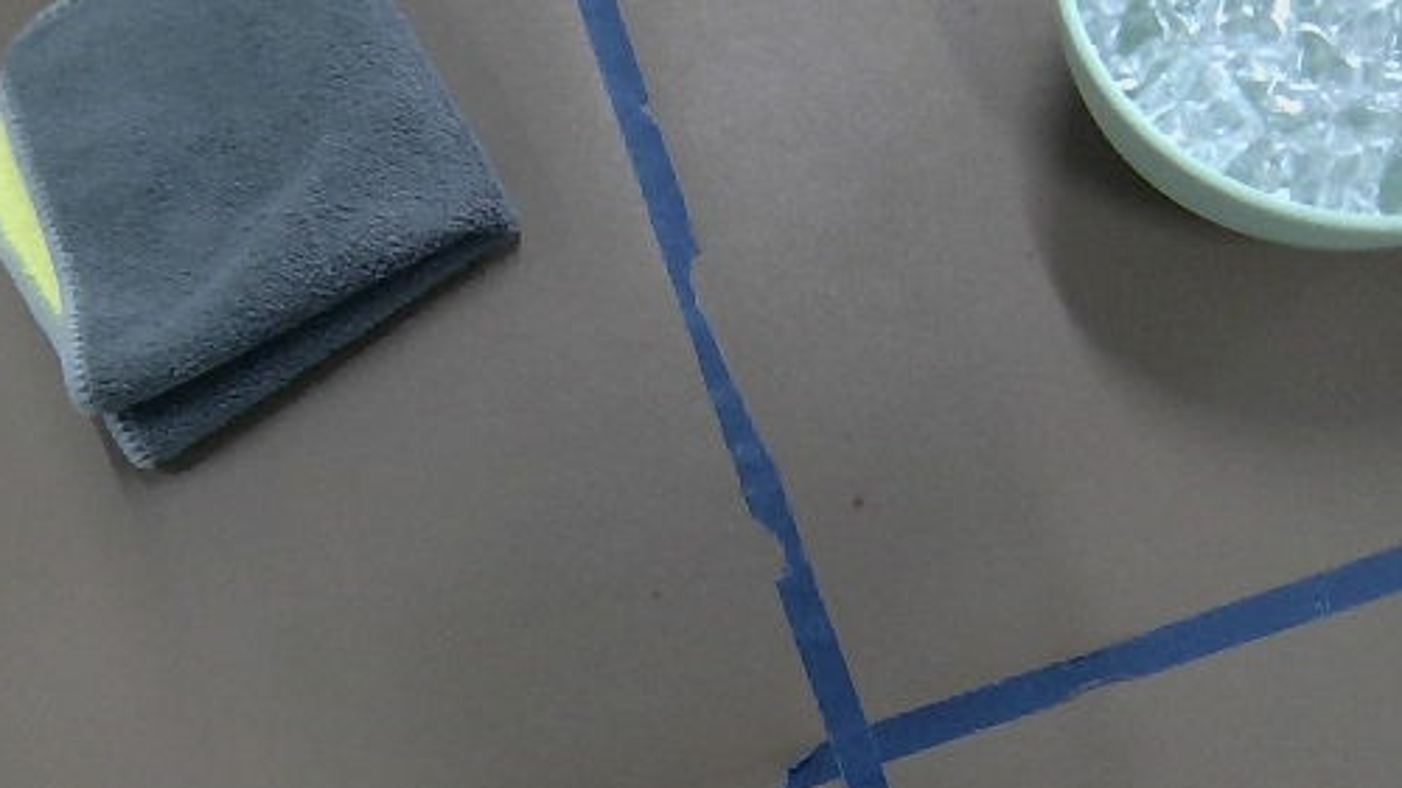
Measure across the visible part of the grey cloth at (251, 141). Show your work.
True size ≈ 11.2 cm
Edge pixels: (58, 263), (415, 40)
Size in the image = √((415 - 58)² + (263 - 40)²) = 421 px
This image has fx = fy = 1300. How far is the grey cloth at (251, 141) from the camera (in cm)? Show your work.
Distance = focal length · true size / size in the image = 1300 · 11.2 / 421 = 34.6 cm
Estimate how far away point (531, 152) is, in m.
0.346
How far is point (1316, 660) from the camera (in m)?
0.300
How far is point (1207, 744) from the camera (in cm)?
30.2
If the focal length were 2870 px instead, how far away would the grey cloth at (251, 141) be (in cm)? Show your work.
Distance = focal length · true size / size in the image = 2870 · 11.2 / 421 = 76.4 cm
